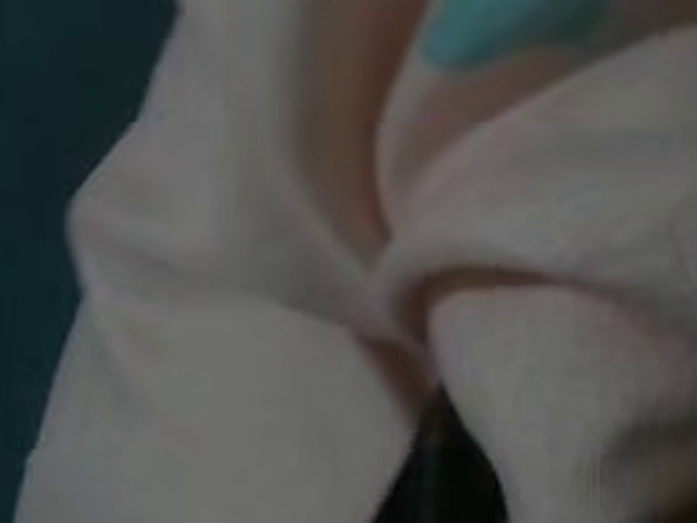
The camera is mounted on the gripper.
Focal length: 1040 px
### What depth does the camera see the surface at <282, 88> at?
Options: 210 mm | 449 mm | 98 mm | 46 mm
98 mm

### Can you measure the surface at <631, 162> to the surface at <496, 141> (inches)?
0.5 in

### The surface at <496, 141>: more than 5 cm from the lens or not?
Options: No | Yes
Yes

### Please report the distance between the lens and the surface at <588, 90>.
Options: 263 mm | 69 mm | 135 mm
69 mm

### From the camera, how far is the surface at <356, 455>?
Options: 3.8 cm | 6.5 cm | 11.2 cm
11.2 cm

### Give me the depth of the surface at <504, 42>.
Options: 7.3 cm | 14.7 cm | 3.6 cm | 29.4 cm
7.3 cm

